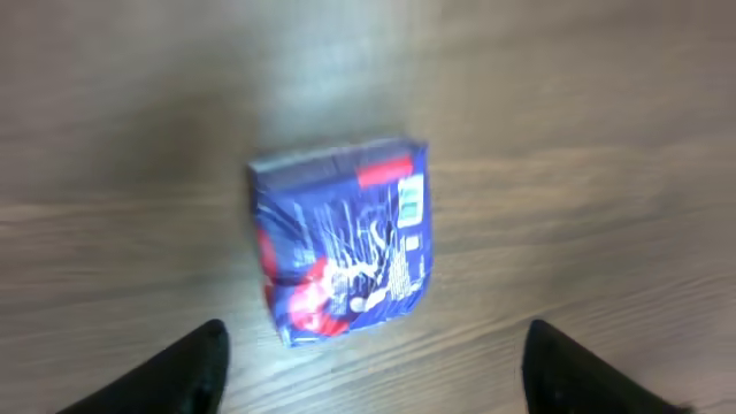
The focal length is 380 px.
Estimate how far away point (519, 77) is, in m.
0.311
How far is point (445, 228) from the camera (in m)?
0.333
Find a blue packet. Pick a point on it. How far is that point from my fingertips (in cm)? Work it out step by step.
Where the fingertips would meet: at (365, 340), depth ≈ 9.5 cm
Blue packet: at (340, 206), depth ≈ 24.0 cm
Ahead = object depth − fingertip depth = 24.0 − 9.5 = 14.5 cm
Right of the fingertips ≈ -1.7 cm
Down from the fingertips ≈ -3.5 cm
Straight-line distance = √(ahead² + right² + down²) = √(14.5² + (-1.7)² + (-3.5)²) = 15.0 cm
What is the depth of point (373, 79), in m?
0.282
